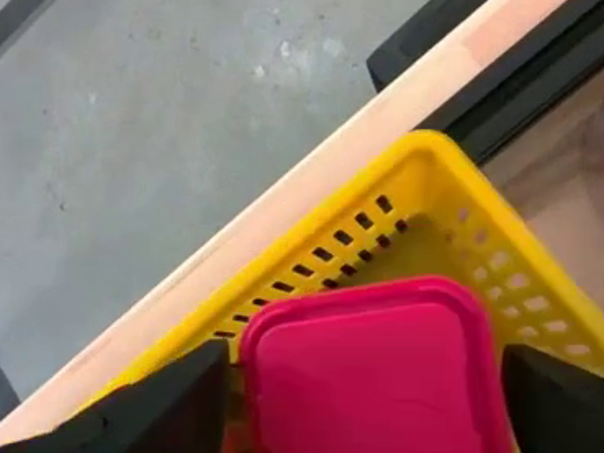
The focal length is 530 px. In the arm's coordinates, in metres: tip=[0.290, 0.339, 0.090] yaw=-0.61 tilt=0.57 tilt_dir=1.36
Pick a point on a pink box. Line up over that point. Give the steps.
Pink box: at (377, 398)
Spot straight below the gripper: (368, 364)
Offset right in the picture ≈ 0.005 m
Offset up in the picture ≈ -0.005 m
Picture right, in the arm's axes = (cos(yaw), sin(yaw)) = (cos(-0.61), sin(-0.61)) = (0.820, -0.573)
Picture up, in the arm's axes = (-sin(yaw), cos(yaw)) = (0.573, 0.820)
Move = offset right * picture right + offset up * picture up = 0.005 * (0.820, -0.573) + (-0.005) * (0.573, 0.820) = (0.001, -0.007) m
Target = tip + move = (0.290, 0.339) + (0.001, -0.007) = (0.291, 0.332) m
Length of the move = sqrt(0.001^2 + (-0.007)^2) = 0.007 m
Lined up before moving (within 0.02 m)? 0.007 < 0.02, so yes
